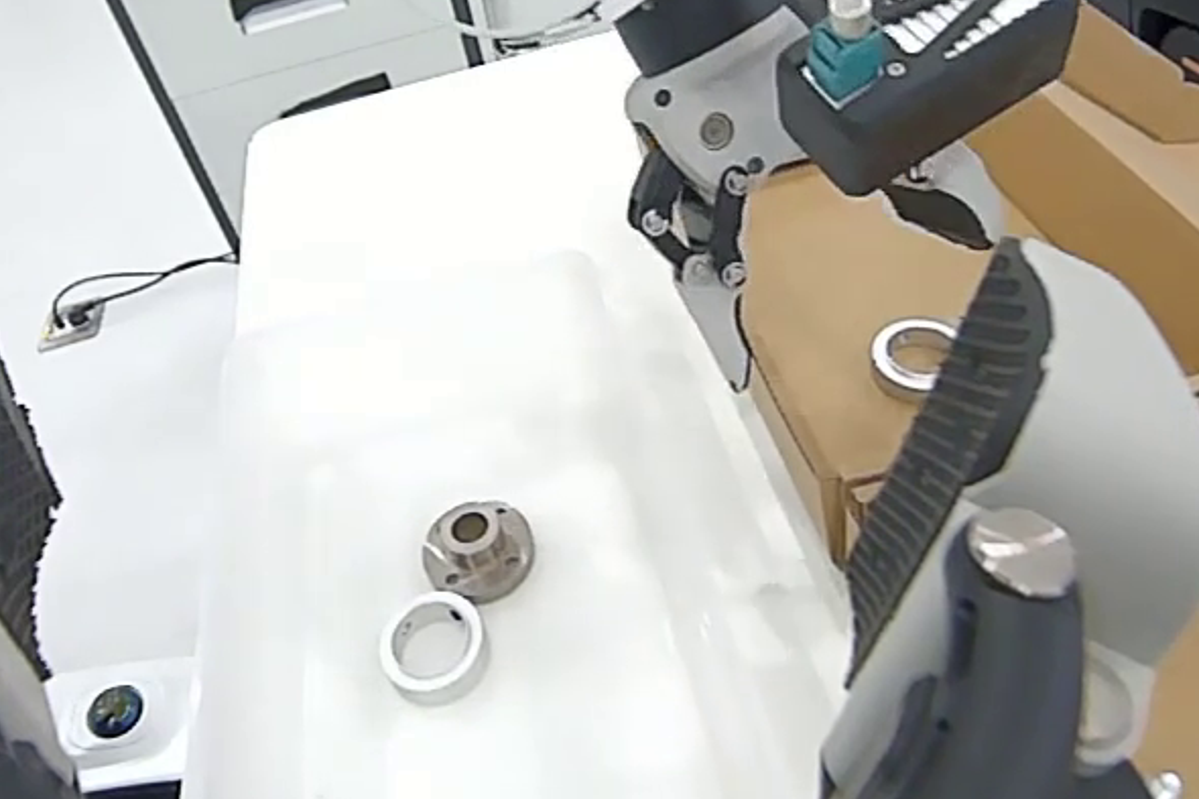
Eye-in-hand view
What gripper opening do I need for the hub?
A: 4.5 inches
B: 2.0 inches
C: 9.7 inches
B
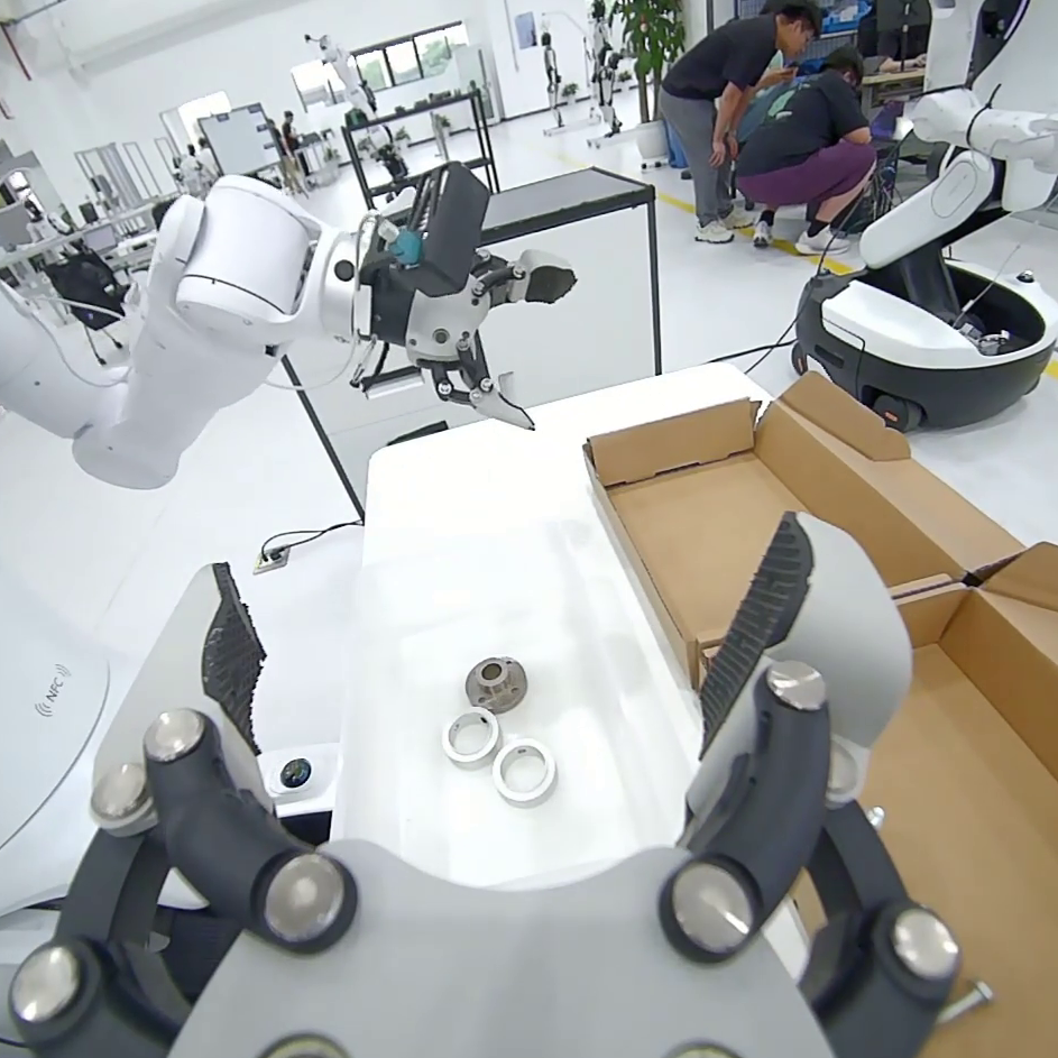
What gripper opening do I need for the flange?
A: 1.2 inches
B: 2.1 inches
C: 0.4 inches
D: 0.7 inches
B
